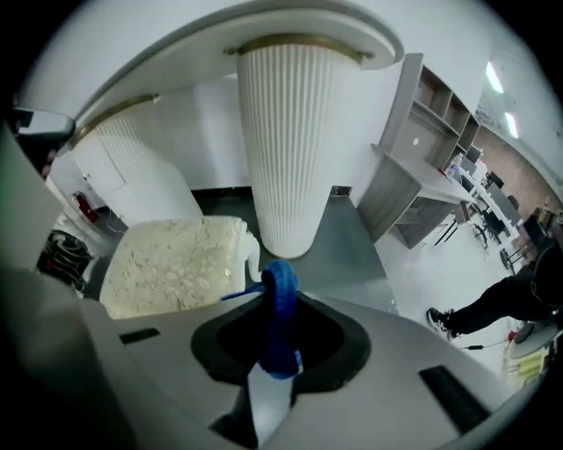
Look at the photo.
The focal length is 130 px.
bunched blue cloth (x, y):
x=280, y=303
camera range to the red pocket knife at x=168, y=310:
No red pocket knife in this image.
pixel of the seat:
x=171, y=264
